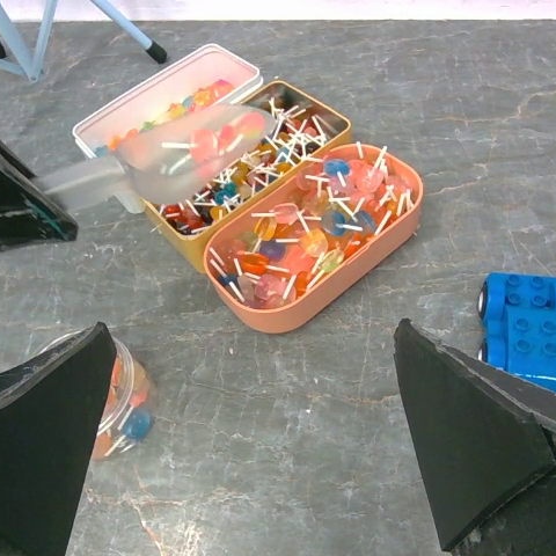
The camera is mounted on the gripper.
The physical width of the translucent plastic scoop comes out to 4.9 centimeters.
End to end, the translucent plastic scoop spans about 15.9 centimeters.
